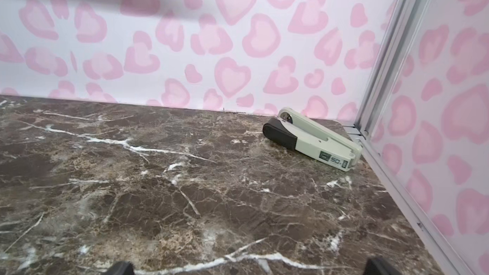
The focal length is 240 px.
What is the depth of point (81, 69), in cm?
46.3
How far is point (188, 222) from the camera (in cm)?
25.4
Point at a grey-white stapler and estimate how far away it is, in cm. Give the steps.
Location: (315, 142)
Edges: (270, 119), (356, 162)
Apparent size = √((356 − 270)² + (162 − 119)²) = 96 px
Actual size ≈ 14.4 cm
Distance = focal length × actual size ÷ apparent size = 240 × 14.4 ÷ 96 = 36.0 cm
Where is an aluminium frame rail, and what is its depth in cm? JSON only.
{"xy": [399, 38], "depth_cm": 42.2}
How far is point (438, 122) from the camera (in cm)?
36.0
